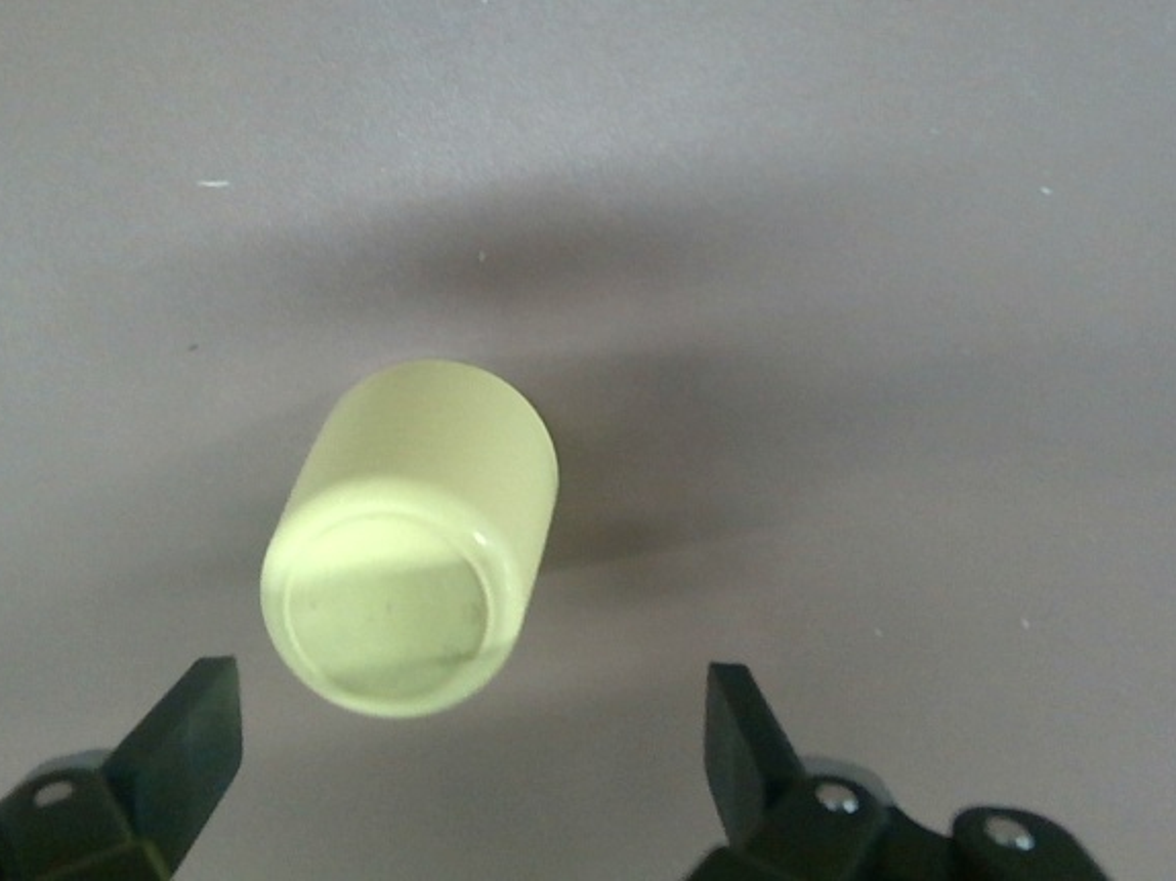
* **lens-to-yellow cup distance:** 16.3 cm
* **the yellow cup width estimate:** 5.7 cm
